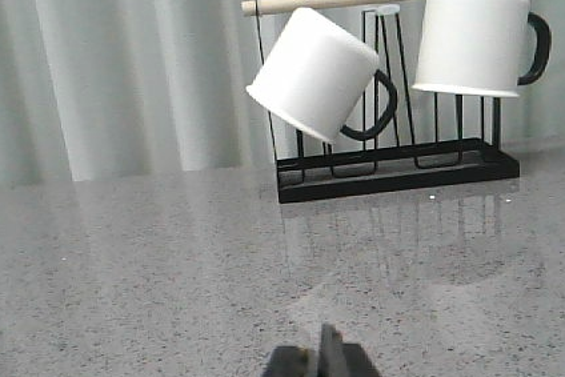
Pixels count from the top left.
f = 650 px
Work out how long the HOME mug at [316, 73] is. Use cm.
12.5 cm
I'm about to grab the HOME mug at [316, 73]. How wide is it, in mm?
85 mm
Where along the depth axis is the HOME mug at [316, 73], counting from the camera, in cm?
54.1 cm
